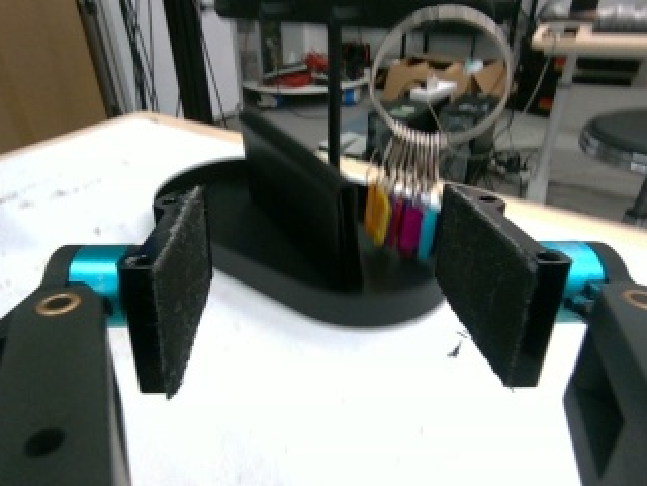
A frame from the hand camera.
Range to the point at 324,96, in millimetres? 3119 millimetres
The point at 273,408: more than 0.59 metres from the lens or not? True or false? false
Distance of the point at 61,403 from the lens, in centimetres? 5.0 centimetres
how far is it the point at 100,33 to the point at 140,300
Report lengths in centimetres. 210.0 centimetres
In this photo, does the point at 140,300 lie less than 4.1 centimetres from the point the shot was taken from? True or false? false
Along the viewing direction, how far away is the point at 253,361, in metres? 0.280 metres
